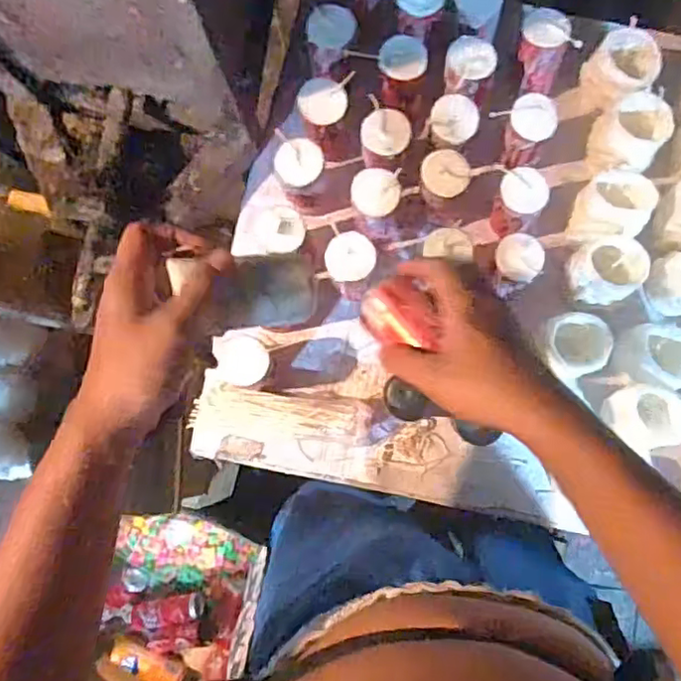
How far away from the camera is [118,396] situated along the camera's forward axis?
0.381m

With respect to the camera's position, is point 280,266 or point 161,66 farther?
point 161,66

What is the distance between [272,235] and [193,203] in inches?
4.40

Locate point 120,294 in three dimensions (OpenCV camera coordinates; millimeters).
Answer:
(-131, -26, 400)

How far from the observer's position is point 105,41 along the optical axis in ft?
1.985

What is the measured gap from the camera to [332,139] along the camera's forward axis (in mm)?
700

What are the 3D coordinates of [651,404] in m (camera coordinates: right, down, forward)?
(0.328, 0.068, 0.611)

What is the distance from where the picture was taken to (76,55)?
0.639 meters

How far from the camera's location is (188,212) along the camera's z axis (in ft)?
2.358

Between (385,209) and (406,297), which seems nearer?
(406,297)

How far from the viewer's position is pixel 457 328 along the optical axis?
1.362ft

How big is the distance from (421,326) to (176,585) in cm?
103.6

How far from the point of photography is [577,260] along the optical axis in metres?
0.654

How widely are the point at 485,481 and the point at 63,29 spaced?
599 millimetres

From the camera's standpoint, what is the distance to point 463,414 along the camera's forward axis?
40.9 cm

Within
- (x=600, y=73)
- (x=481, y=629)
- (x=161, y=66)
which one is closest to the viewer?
(x=481, y=629)

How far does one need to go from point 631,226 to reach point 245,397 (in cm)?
46.4

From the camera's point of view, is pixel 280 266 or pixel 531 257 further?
pixel 531 257

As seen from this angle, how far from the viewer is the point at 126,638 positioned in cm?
126.1

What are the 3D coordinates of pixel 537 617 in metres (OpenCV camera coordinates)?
(0.146, 0.205, 0.429)

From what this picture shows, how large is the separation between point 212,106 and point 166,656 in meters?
1.062

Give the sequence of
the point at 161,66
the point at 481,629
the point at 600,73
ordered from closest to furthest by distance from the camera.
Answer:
the point at 481,629, the point at 161,66, the point at 600,73

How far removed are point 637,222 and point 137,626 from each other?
1182 millimetres
